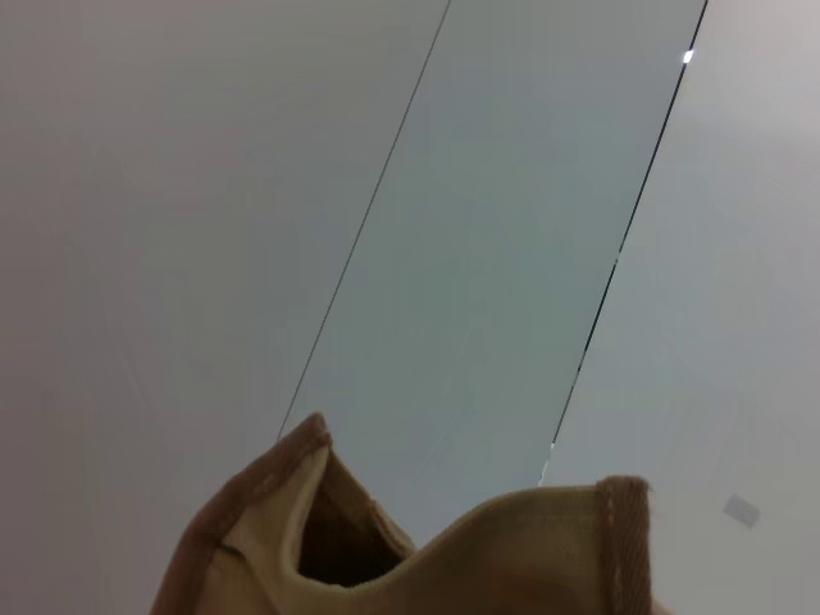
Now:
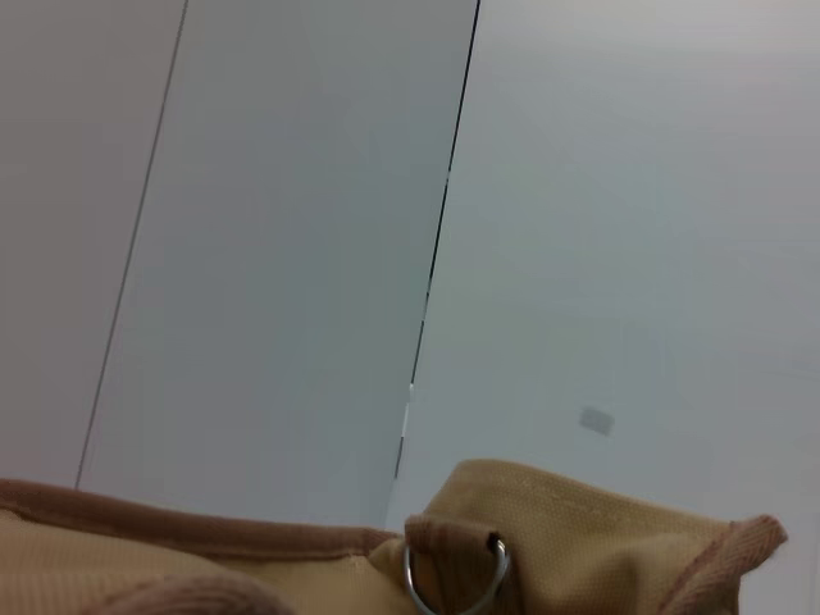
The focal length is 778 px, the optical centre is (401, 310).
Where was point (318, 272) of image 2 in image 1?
[491, 319]
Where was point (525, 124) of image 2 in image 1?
[709, 204]
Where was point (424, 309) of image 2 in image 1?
[578, 368]
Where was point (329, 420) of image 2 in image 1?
[477, 460]
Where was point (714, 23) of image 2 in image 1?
out of view
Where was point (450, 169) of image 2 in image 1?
[625, 237]
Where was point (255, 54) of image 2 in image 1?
[473, 117]
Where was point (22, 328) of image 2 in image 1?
[252, 333]
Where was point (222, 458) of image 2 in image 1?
[382, 476]
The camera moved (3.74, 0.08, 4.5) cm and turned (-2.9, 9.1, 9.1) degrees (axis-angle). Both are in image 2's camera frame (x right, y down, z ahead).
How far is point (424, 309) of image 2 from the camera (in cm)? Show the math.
Match in image 1: (578, 368)
Lens distortion: small
Without the rotation = (578, 368) rotated by (2.9, -9.1, -9.1) degrees = (455, 309)
Disparity in x = 455 - 424 = 31 px
Pixels from centre = 455 - 401 = 54 px
Depth = (focal length * move right - pixels from centre * move ahead) / disparity = (778 * 3.74 - 54 * 4.5) / 31 = (2909.72 - 243) / 31 = 2666.72 / 31 = 86.0 cm
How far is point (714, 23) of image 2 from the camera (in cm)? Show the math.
Match in image 1: out of view, so can't triangulate
Estimated depth ~ 83.0 cm
